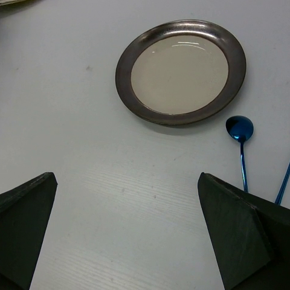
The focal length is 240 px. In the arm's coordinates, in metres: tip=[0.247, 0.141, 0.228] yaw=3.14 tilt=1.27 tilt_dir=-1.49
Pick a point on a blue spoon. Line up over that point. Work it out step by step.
Blue spoon: at (240, 129)
Where the gripper would land: (166, 216)
Offset right in the image ≈ 0.124 m
Offset up in the image ≈ 0.125 m
Image right, in the arm's axes = (cos(yaw), sin(yaw)) = (cos(3.14), sin(3.14)) = (-1.000, 0.002)
Image up, in the arm's axes = (-sin(yaw), cos(yaw)) = (-0.002, -1.000)
Move = offset right × image right + offset up × image up = 0.124 × (-1.000, 0.002) + 0.125 × (-0.002, -1.000) = (-0.124, -0.125) m
New position = tip + move = (0.247, 0.141) + (-0.124, -0.125) = (0.123, 0.016) m
Distance to move = √((-0.124)² + (-0.125)²) = 0.176 m
Lined up to begin with (within 0.02 m)? 0.176 ≥ 0.02, so no
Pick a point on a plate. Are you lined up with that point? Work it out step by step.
Plate: at (181, 71)
Where the gripper would land: (166, 216)
Offset right in the image ≈ 0.046 m
Offset up in the image ≈ 0.257 m
Image right, in the arm's axes = (cos(yaw), sin(yaw)) = (cos(3.14), sin(3.14)) = (-1.000, 0.002)
Image up, in the arm's axes = (-sin(yaw), cos(yaw)) = (-0.002, -1.000)
Move = offset right × image right + offset up × image up = 0.046 × (-1.000, 0.002) + 0.257 × (-0.002, -1.000) = (-0.047, -0.257) m
New position = tip + move = (0.247, 0.141) + (-0.047, -0.257) = (0.200, -0.116) m
Distance to move = √((-0.047)² + (-0.257)²) = 0.261 m
Lined up (within 0.02 m)? 0.261 ≥ 0.02, so no
